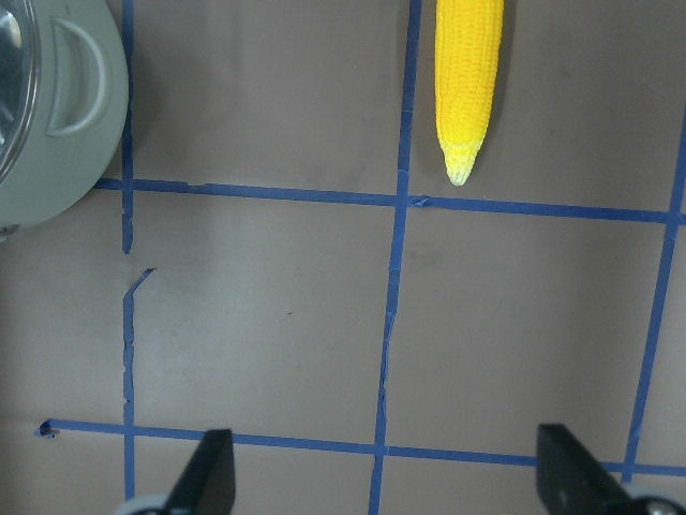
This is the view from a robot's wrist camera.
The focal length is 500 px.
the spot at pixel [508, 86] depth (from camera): 0.413 m
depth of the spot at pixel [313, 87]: 0.420 m
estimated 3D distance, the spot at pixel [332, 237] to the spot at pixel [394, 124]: 0.110 m
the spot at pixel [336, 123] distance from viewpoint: 0.424 m
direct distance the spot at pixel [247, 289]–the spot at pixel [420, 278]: 0.157 m
